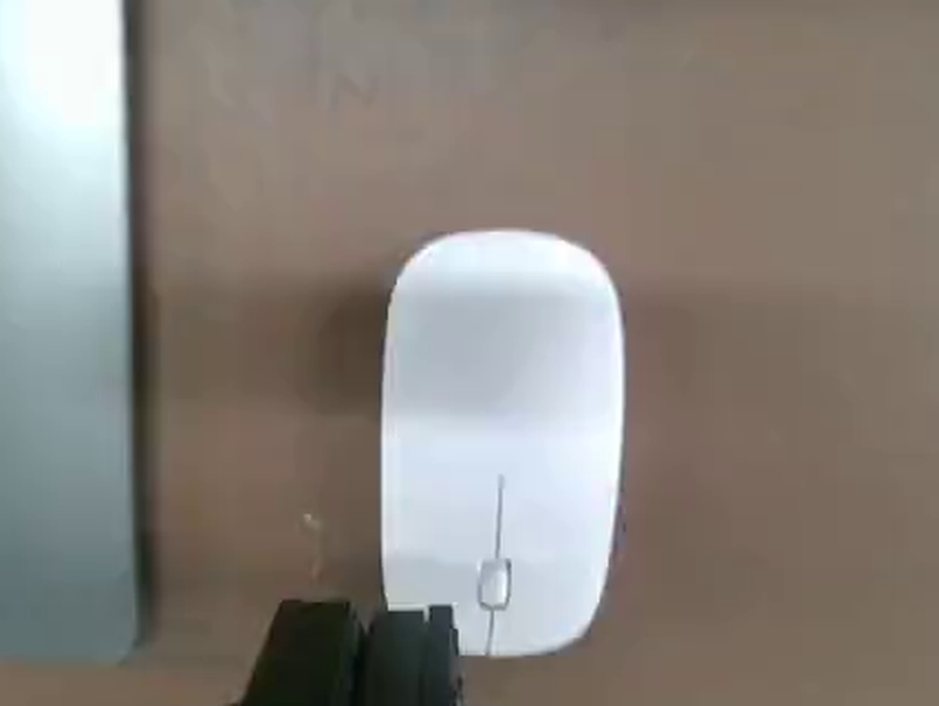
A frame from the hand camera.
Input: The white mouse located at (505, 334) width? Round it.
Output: 0.06 m.
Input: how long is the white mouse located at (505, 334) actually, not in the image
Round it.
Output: 0.11 m.
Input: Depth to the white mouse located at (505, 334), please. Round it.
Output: 0.21 m.
